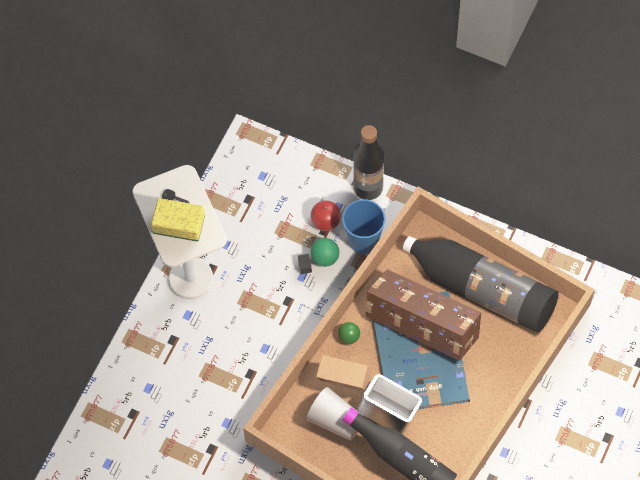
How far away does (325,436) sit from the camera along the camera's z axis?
369.5 centimetres

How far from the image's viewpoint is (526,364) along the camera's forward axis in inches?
147.64

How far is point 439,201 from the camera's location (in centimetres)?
382.0

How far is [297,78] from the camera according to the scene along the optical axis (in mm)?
5071

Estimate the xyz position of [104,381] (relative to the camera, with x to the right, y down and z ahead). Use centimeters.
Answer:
(-41.3, 27.1, 375.2)

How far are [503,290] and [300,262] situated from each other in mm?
408

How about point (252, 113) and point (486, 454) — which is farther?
point (252, 113)

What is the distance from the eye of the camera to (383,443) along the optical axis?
3.594 m

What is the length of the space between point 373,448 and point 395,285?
32.6cm

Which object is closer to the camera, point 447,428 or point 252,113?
point 447,428

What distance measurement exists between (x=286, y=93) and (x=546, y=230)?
761mm

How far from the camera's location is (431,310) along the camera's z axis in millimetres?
3691

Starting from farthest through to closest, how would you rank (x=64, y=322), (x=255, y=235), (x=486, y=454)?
(x=64, y=322), (x=255, y=235), (x=486, y=454)

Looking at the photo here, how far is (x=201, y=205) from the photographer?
358.4cm

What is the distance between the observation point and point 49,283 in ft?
15.867

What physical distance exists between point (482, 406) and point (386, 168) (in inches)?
52.91

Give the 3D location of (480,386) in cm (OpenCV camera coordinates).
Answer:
(30.6, 27.9, 373.3)
